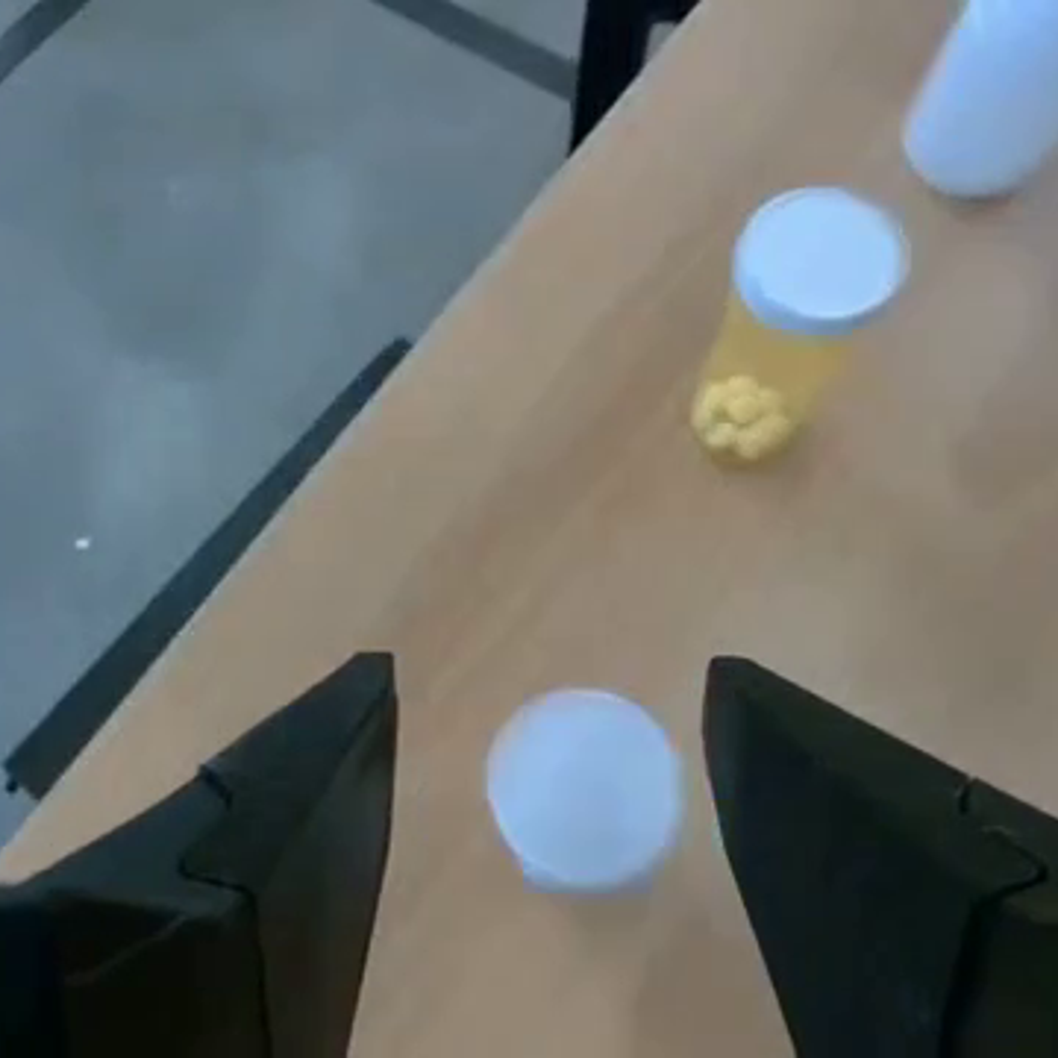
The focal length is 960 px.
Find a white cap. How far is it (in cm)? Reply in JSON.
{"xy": [818, 268], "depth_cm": 15.6}
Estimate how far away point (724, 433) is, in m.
0.204
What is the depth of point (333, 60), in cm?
154.3
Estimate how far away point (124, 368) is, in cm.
135.9
